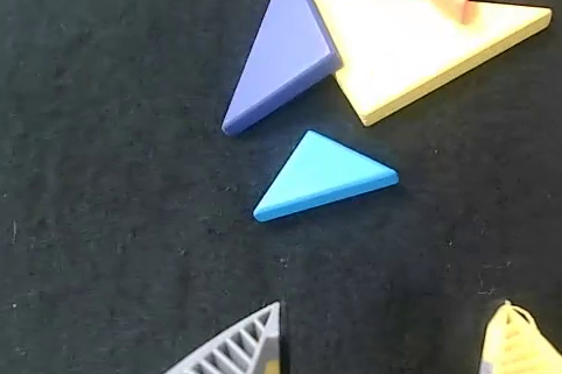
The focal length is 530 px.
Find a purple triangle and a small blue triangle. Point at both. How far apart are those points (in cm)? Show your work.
Purple triangle: pixel (283, 51), depth ≈ 18.3 cm
Small blue triangle: pixel (324, 176), depth ≈ 17.0 cm
Gap across the image ≈ 4.7 cm
Depth gap = 18.3 − 17.0 = 1.3 cm
Total distance = √(gap across the image² + depth gap²) = √(4.7² + 1.3²) = 4.9 cm
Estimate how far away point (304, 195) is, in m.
0.170
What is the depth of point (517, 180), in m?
0.163
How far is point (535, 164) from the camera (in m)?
0.163
